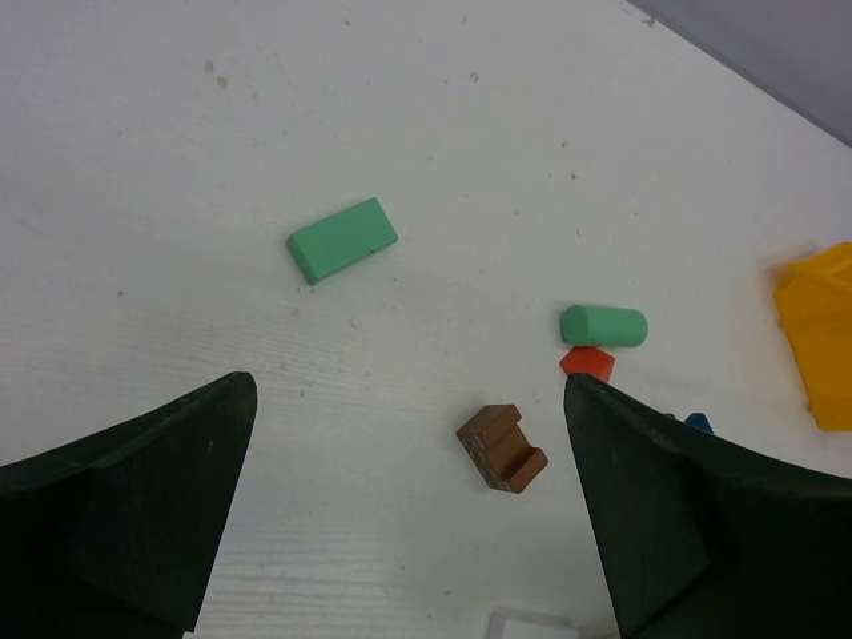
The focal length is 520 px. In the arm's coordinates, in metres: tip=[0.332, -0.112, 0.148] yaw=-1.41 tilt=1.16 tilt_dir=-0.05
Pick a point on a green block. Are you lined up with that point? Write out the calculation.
Green block: at (338, 240)
Spot straight below the gripper: (289, 437)
Gap right in the image ≈ 0.015 m
Gap up in the image ≈ 0.110 m
Image right, in the arm's axes = (cos(yaw), sin(yaw)) = (cos(-1.41), sin(-1.41)) = (0.160, -0.987)
Image up, in the arm's axes = (-sin(yaw), cos(yaw)) = (0.987, 0.160)
Move = gap right × image right + gap up × image up = 0.015 × (0.160, -0.987) + 0.110 × (0.987, 0.160) = (0.111, 0.003) m
Target = tip + move = (0.332, -0.112) + (0.111, 0.003) = (0.443, -0.109) m
Length of the move = √(0.111² + 0.003²) = 0.111 m
Lined up (within 0.02 m)? 0.111 ≥ 0.02, so no
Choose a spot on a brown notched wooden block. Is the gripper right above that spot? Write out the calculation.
Brown notched wooden block: at (493, 438)
Spot straight below the gripper: (289, 437)
Gap right in the image ≈ 0.113 m
Gap up in the image ≈ 0.001 m
Image right, in the arm's axes = (cos(yaw), sin(yaw)) = (cos(-1.41), sin(-1.41)) = (0.160, -0.987)
Image up, in the arm's axes = (-sin(yaw), cos(yaw)) = (0.987, 0.160)
Move = gap right × image right + gap up × image up = 0.113 × (0.160, -0.987) + 0.001 × (0.987, 0.160) = (0.019, -0.111) m
Target = tip + move = (0.332, -0.112) + (0.019, -0.111) = (0.351, -0.223) m
Length of the move = √(0.019² + (-0.111)²) = 0.113 m
Lined up (within 0.02 m)? 0.113 ≥ 0.02, so no
